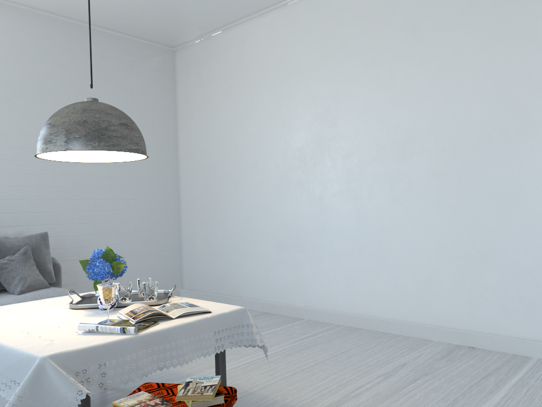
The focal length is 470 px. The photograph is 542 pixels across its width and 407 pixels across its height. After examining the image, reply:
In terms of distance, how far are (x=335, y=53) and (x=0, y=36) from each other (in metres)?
3.70

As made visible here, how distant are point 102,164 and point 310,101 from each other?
2.81m

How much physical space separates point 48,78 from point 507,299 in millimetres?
5433

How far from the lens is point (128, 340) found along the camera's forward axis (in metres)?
2.07

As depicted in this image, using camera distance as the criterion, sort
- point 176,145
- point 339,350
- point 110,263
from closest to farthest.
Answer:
point 110,263 → point 339,350 → point 176,145

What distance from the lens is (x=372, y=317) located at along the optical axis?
15.7 ft

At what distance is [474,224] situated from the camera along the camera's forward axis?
4113 mm

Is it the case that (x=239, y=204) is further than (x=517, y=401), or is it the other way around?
(x=239, y=204)

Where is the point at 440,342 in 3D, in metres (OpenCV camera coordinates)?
(1.55, 1.19, 4.29)

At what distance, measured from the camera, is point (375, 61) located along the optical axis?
15.5 feet

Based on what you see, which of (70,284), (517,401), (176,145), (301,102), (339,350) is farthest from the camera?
(176,145)

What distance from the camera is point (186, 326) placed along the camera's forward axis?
2.30 metres

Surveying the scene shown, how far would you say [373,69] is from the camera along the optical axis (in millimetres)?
4738

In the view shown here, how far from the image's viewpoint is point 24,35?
539 centimetres

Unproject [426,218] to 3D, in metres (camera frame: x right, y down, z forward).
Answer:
(1.46, 0.06, 4.41)

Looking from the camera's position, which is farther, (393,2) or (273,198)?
(273,198)

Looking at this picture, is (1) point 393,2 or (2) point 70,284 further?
(2) point 70,284

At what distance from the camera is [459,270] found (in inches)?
166

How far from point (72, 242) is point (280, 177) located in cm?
267

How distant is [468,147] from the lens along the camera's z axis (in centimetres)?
413

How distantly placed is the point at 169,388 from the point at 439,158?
3336 millimetres

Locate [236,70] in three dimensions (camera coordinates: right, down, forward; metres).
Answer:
(-0.45, -1.83, 6.07)

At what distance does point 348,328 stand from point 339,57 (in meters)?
2.86
